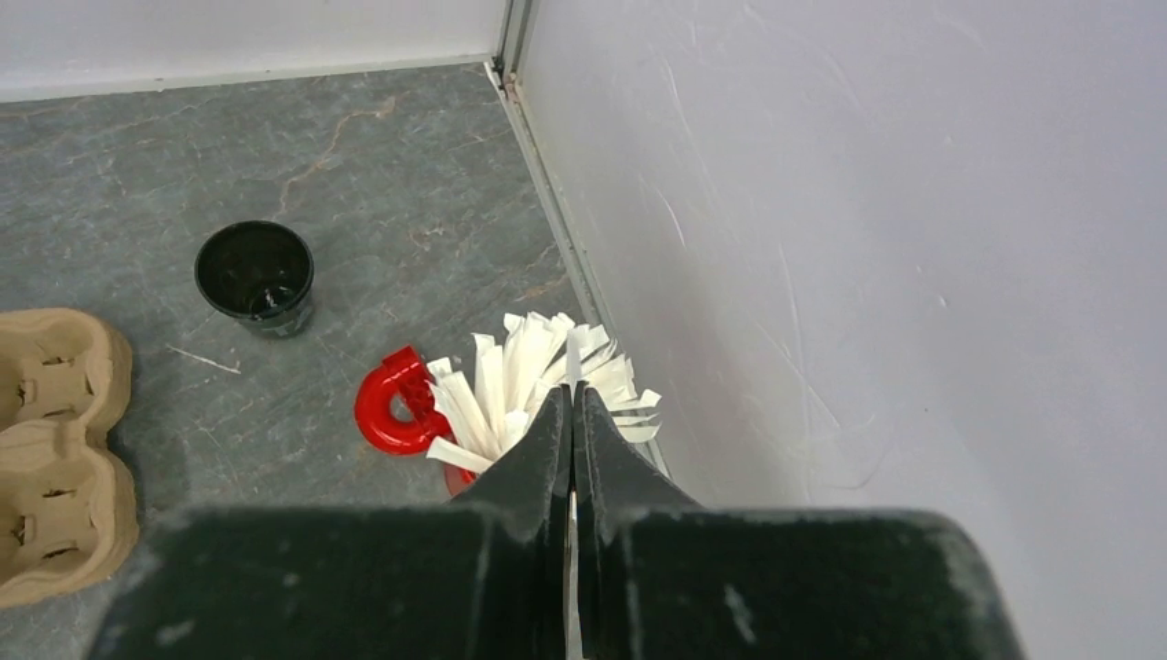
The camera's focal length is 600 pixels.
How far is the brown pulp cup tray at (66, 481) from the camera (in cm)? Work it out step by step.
Physical span ≈ 21.1 cm
Edges: (69, 310), (69, 591)
Span in the image = 591 − 310 = 281 px
Distance = focal length × physical span ÷ span in the image = 600 × 21.1 ÷ 281 = 45.1 cm
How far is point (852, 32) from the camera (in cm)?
32.2
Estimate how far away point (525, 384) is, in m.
0.410
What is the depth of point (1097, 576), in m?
0.275
